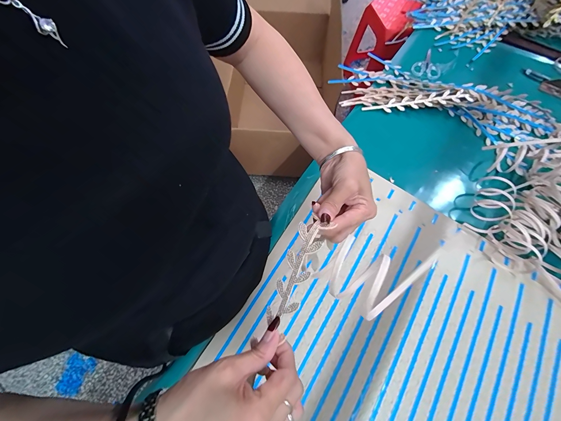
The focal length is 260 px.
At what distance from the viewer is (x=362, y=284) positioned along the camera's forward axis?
43.7cm

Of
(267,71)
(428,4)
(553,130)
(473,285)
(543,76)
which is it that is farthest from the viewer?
(428,4)

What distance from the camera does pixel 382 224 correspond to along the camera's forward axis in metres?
0.481

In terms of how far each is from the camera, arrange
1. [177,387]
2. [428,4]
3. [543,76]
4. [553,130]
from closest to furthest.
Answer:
[177,387], [553,130], [543,76], [428,4]

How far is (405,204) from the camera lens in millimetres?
504

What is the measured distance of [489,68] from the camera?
0.682 m

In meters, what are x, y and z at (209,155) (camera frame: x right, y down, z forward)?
(-0.058, -0.045, 0.213)

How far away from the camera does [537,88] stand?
0.665m

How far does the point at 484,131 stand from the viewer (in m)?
0.592

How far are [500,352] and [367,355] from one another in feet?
0.671

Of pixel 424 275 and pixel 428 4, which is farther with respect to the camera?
pixel 428 4

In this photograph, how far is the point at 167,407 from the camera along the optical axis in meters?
0.193

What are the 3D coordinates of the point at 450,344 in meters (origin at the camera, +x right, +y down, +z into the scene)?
(0.265, 0.209, 0.406)

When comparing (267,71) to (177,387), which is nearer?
(177,387)

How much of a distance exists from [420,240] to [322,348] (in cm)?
25.8

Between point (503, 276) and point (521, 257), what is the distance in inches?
2.52

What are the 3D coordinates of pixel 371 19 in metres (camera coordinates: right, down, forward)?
(0.433, -0.906, 1.238)

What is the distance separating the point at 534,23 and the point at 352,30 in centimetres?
143.1

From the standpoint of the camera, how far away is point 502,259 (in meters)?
0.467

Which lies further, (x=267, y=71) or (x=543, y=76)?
(x=543, y=76)

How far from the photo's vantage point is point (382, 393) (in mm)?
380

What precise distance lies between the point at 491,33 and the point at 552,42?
16.6cm

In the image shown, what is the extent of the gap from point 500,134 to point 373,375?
58.5 centimetres
